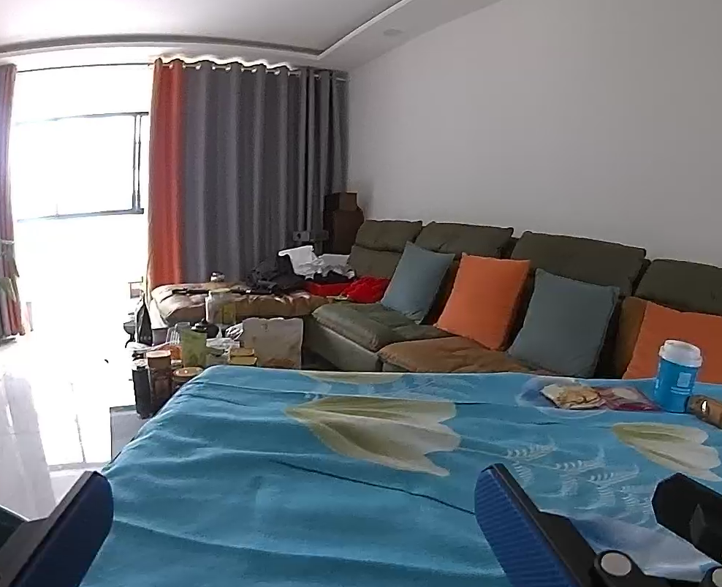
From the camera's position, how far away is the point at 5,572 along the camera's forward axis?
48 mm

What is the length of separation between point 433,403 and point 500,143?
2348 mm

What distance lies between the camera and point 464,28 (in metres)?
2.546

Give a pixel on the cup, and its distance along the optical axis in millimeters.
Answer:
[676, 377], 415 millimeters

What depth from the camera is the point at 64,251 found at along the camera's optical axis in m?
3.183

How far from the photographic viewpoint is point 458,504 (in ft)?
0.852

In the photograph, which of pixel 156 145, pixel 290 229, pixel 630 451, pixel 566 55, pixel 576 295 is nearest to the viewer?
pixel 630 451

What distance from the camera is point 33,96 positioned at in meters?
2.789

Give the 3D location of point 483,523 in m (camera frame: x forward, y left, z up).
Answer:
(0.100, -0.033, -0.057)

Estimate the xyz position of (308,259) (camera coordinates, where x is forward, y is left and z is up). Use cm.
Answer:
(309.4, 36.1, 23.9)

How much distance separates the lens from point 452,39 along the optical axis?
2666mm

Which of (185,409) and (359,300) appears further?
(359,300)

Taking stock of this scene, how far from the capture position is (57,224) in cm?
311.9

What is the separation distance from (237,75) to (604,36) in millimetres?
2914

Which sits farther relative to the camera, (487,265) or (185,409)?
(487,265)

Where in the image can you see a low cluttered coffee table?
(210,354)

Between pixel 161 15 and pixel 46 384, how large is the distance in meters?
2.569

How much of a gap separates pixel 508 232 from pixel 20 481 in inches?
96.30

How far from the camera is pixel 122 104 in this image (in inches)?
125.79
